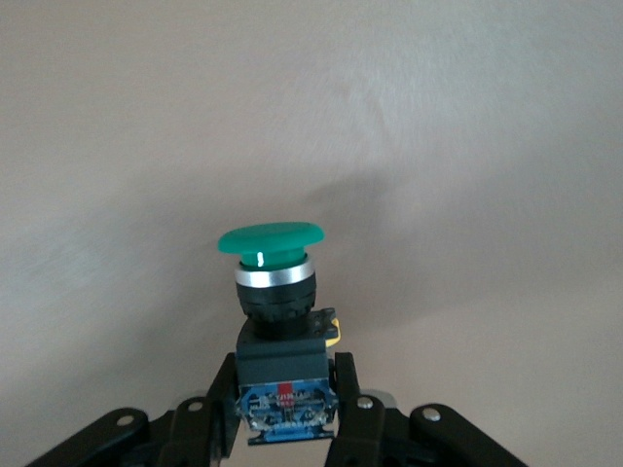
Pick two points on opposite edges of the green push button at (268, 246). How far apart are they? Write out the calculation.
Actual span ~ 3.3 cm
Edge pixels: (219, 250), (307, 244)
Span in the image = sqrt((307 - 219)**2 + (250 - 244)**2) = 88 px
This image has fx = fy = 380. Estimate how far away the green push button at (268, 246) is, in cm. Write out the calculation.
Depth = focal length * actual span / span in the image = 380 * 3.3 / 88 = 14.2 cm
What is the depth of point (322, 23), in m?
0.174
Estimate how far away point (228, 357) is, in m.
0.155
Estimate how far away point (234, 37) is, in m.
0.175
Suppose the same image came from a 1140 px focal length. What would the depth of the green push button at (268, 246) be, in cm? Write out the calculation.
Depth = focal length * actual span / span in the image = 1140 * 3.3 / 88 = 42.8 cm
